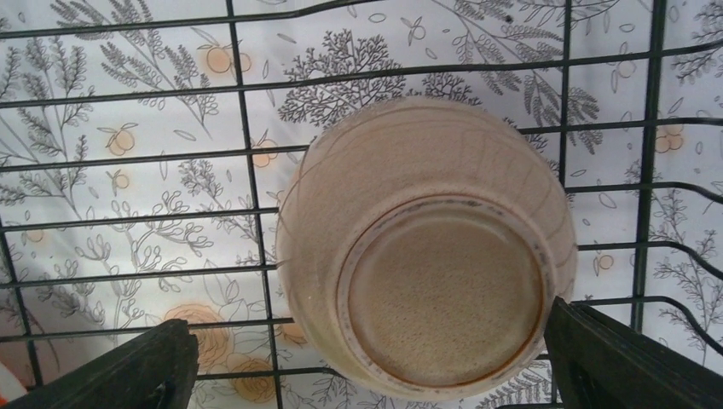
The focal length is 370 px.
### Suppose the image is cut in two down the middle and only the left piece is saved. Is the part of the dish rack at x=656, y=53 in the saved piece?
no

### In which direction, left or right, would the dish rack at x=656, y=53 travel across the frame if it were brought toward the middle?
left

